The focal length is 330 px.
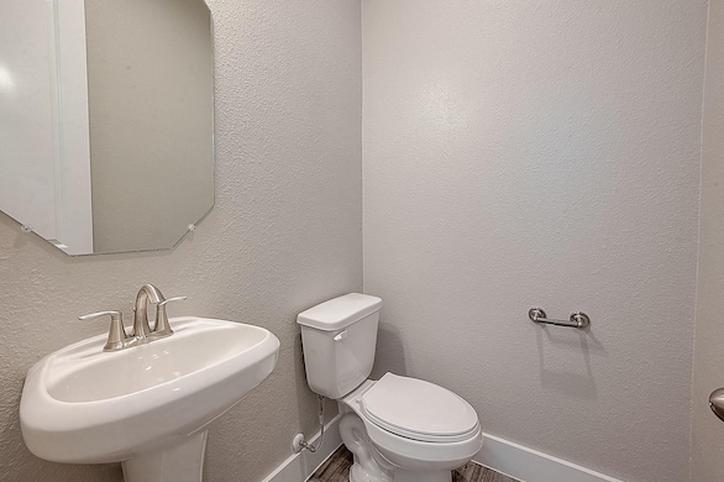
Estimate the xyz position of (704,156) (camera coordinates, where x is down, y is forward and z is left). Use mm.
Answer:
(-280, 1071, -1130)

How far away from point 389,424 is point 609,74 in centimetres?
151

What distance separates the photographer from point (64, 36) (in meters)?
0.80

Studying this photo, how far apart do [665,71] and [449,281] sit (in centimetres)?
111

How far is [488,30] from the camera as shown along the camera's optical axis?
4.59 ft

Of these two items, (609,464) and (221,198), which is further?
(609,464)

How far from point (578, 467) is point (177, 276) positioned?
1688 mm

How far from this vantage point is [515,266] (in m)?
1.42

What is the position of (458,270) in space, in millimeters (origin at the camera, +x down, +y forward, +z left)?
(133, 1548, -455)

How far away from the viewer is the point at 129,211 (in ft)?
3.04

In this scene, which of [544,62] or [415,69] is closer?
[544,62]

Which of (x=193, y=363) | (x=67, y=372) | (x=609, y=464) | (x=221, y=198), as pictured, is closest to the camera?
(x=67, y=372)

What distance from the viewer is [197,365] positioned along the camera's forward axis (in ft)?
3.00

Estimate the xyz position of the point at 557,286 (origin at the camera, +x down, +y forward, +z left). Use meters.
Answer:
(0.18, 1.34, -0.80)

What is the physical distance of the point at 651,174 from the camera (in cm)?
117

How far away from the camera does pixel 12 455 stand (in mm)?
741

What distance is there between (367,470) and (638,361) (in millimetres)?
1151

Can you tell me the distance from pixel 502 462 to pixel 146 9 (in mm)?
2150

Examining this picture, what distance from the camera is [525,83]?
4.40 ft

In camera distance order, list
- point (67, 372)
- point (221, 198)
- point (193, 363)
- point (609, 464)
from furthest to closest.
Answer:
1. point (609, 464)
2. point (221, 198)
3. point (193, 363)
4. point (67, 372)

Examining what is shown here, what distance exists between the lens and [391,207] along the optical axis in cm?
170

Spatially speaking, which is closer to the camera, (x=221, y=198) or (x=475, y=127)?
(x=221, y=198)

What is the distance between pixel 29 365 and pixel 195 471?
1.53ft
